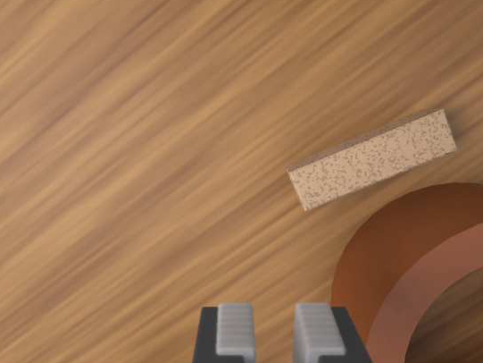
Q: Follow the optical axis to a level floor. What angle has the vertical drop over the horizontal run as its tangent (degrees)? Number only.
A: 80
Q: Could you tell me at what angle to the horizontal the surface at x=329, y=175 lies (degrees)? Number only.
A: 0
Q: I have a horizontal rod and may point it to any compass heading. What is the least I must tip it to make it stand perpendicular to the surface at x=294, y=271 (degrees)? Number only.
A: 90
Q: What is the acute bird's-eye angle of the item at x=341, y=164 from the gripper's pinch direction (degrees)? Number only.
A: 23
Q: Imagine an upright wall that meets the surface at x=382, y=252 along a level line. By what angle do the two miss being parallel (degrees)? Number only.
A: 0
